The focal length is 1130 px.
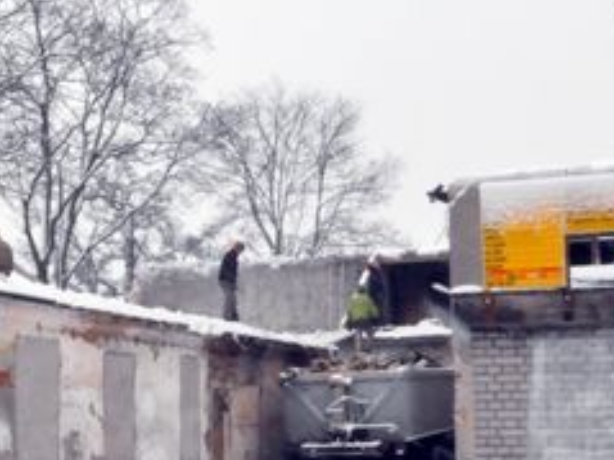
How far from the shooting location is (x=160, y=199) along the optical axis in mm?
35194

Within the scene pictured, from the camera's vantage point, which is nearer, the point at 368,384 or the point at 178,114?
the point at 368,384

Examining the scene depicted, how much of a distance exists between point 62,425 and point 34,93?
732 inches

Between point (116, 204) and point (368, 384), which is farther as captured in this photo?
point (116, 204)

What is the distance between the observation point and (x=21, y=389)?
13417 millimetres

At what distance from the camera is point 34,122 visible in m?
31.7

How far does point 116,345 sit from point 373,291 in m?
9.35

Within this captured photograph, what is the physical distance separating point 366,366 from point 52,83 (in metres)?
15.5

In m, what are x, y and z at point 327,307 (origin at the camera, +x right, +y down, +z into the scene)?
(0.49, 1.89, 28.18)

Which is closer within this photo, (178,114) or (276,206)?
(178,114)

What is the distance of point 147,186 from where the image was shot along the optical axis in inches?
1372

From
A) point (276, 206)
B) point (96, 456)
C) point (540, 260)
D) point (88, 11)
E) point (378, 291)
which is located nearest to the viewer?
point (96, 456)

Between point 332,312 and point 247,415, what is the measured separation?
28.1 ft

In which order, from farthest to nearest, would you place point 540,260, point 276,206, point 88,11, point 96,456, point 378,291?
point 276,206 > point 88,11 > point 378,291 > point 540,260 > point 96,456

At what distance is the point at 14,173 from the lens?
102 ft

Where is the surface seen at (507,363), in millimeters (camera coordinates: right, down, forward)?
(1686, 1148, 9985)

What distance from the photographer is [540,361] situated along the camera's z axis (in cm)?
994

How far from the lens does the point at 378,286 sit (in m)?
24.3

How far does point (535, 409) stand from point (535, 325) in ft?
2.35

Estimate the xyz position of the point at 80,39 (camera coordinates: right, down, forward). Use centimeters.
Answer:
(-644, -545, 3242)

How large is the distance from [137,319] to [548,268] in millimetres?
6950

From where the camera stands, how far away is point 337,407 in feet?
64.3

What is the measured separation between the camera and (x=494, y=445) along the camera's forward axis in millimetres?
9878
